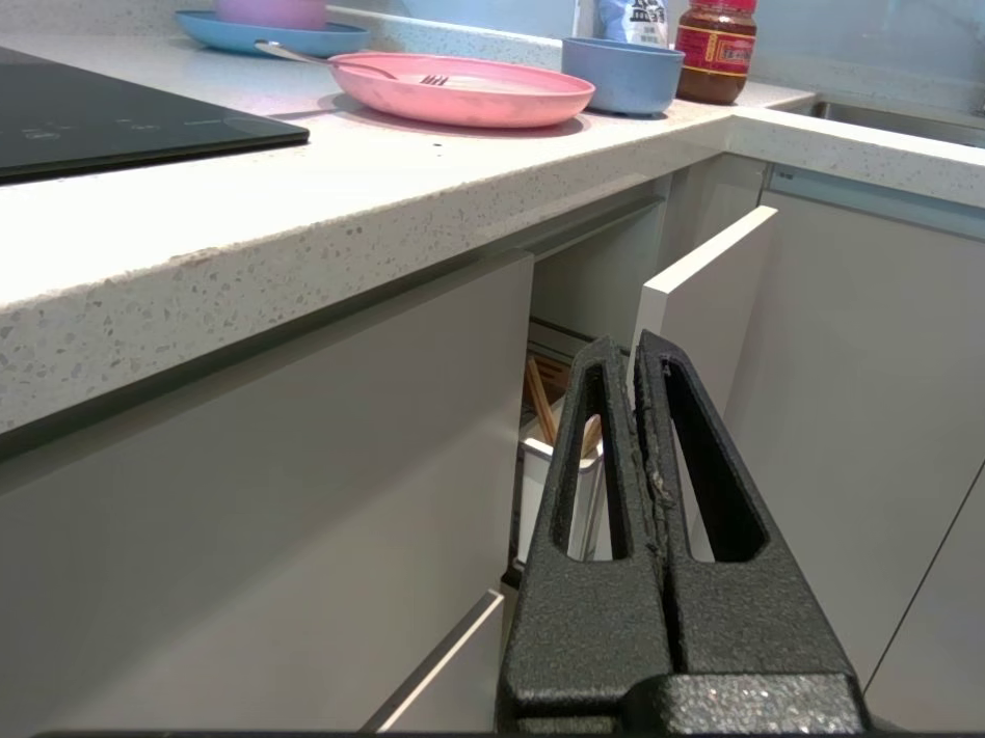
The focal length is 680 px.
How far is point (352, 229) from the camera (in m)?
0.300
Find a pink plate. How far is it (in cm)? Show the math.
Position in the image: (497, 94)
Opposite edges: (336, 80), (587, 103)
Size in the image = sqrt((587 - 336)^2 + (103 - 80)^2) = 252 px
True size ≈ 17.8 cm
Distance from the camera = focal length * true size / size in the image = 680 * 17.8 / 252 = 48.0 cm
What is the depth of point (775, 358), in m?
0.811
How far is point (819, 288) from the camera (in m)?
0.750
